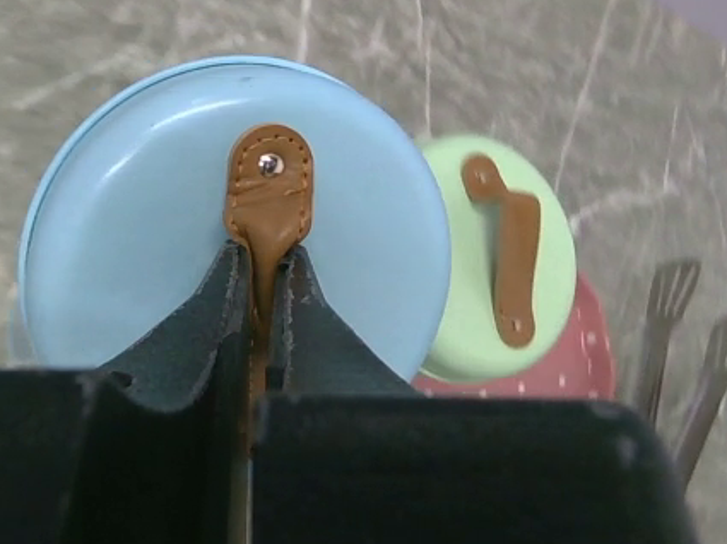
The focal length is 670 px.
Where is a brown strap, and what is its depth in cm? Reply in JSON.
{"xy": [519, 207], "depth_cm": 27.1}
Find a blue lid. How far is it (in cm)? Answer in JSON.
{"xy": [124, 231], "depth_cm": 14.8}
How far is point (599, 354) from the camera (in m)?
0.502
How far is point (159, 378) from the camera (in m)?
0.076
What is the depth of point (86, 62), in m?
0.401
